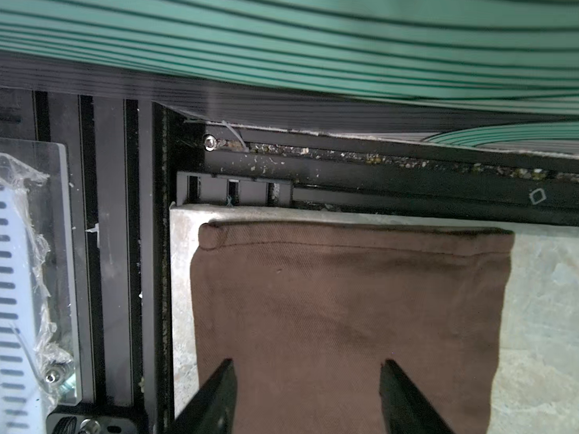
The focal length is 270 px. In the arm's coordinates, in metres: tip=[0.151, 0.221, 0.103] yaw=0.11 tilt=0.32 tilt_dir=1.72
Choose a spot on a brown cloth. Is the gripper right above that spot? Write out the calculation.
Brown cloth: at (317, 300)
Going straight down, the gripper lands at: (307, 273)
Error right in the picture ≈ 0.008 m
Error up in the picture ≈ -0.020 m
Picture right, in the arm's axes = (cos(yaw), sin(yaw)) = (cos(0.11), sin(0.11)) = (0.994, 0.110)
Picture up, in the arm's axes = (-sin(yaw), cos(yaw)) = (-0.110, 0.994)
Move = error right × picture right + error up × picture up = 0.008 × (0.994, 0.110) + (-0.020) × (-0.110, 0.994) = (0.010, -0.019) m
Target = tip + move = (0.151, 0.221) + (0.010, -0.019) = (0.161, 0.202) m
Distance to move = √(0.010² + (-0.019)²) = 0.021 m
Lined up (within 0.02 m)? 0.021 ≥ 0.02, so no
